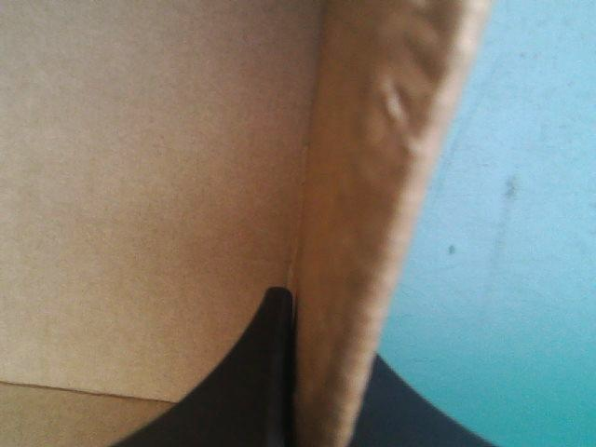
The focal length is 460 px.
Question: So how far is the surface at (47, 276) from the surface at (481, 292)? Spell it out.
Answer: Twenty centimetres.

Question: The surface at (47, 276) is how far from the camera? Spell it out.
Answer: Twenty-one centimetres.

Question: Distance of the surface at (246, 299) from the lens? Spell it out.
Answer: Twenty-one centimetres.

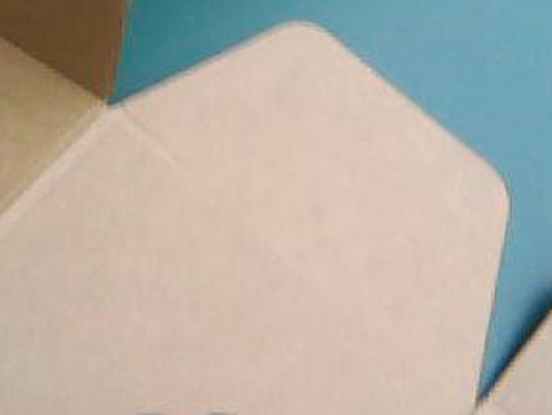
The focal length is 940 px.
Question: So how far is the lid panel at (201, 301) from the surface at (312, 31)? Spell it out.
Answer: Fourteen centimetres.

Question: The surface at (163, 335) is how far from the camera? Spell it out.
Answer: Thirty-four centimetres.

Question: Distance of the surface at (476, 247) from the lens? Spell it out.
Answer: Forty centimetres.

